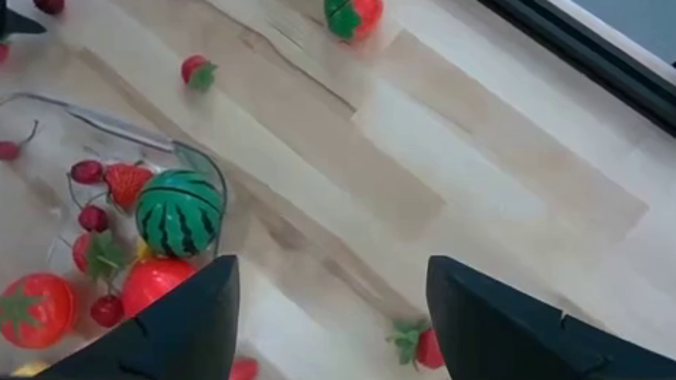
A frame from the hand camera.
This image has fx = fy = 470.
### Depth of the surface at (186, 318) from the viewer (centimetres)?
7.2 centimetres

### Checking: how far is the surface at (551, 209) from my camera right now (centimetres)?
35.7 centimetres

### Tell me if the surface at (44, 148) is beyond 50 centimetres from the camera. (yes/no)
no

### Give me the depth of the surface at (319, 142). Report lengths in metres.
0.371 metres

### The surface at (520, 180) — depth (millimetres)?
360 millimetres

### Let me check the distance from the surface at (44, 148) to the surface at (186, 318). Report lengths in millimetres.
384 millimetres

